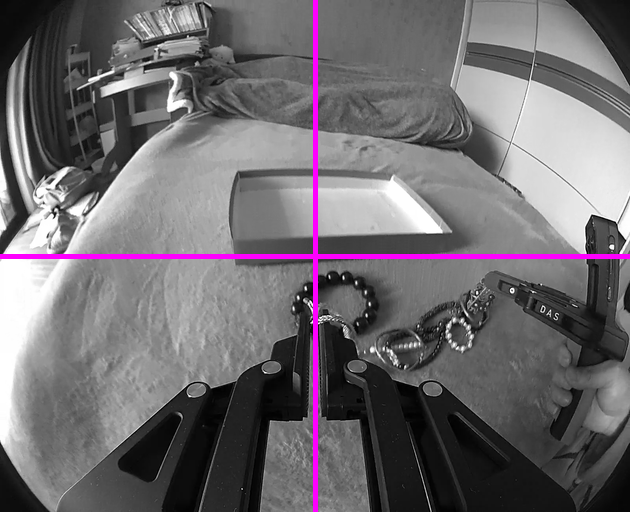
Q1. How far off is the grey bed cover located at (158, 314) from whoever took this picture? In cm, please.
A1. Measured from the camera, the grey bed cover located at (158, 314) is 19.7cm away.

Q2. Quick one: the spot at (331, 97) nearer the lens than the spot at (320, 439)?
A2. nope

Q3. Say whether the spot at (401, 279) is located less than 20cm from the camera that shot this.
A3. nope

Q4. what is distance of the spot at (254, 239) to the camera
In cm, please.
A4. Measured from the camera, the spot at (254, 239) is 23.5cm away.

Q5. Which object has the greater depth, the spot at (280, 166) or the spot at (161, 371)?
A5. Of the spot at (280, 166) and the spot at (161, 371), the one farther from the camera is the spot at (280, 166).

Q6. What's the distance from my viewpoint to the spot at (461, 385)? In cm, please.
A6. The camera sees the spot at (461, 385) at a depth of 17.7cm.

